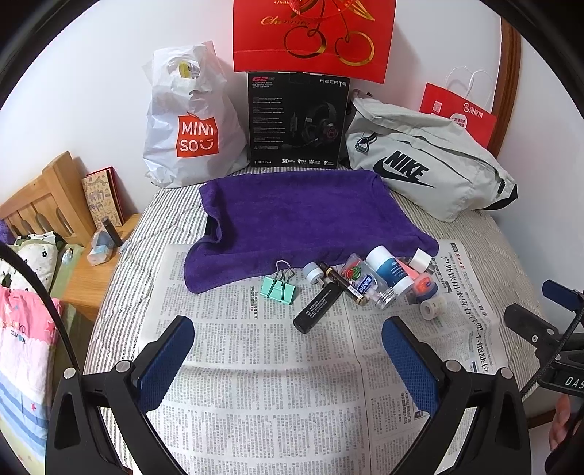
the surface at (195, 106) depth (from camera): 11.6 inches.
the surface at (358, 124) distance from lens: 16.5 inches.
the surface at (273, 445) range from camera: 6.4 inches.
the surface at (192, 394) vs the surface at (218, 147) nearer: The surface at (192, 394).
